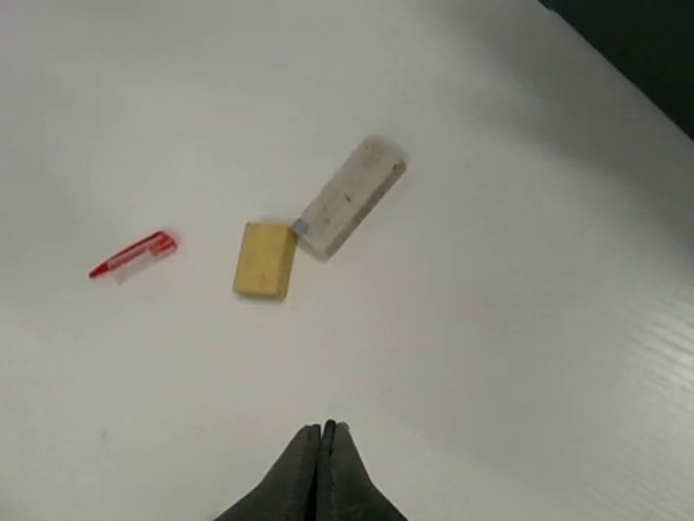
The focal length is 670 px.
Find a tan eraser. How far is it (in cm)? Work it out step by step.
Position in the image: (263, 272)
Opposite edges: (259, 296), (272, 224)
Apparent size = √((272 - 259)² + (296 - 224)²) = 73 px
Actual size ≈ 3.2 cm
Depth = focal length · actual size / apparent size = 670 · 3.2 / 73 = 29.4 cm
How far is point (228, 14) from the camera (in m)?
0.340
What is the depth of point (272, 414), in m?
0.291
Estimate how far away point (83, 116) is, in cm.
36.0
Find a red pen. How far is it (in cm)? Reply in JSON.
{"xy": [158, 245], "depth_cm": 32.2}
